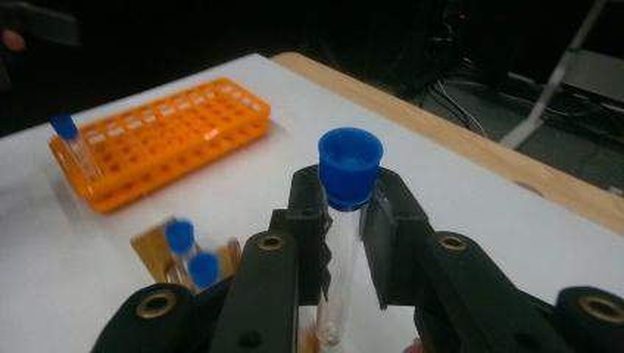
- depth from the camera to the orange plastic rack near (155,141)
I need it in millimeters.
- Depth: 375 millimeters.
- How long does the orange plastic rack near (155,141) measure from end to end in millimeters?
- around 237 millimeters
